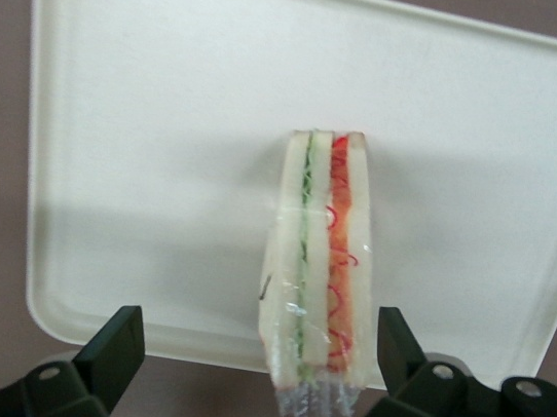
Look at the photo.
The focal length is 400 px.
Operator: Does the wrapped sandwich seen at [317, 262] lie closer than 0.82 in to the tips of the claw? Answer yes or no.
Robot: no
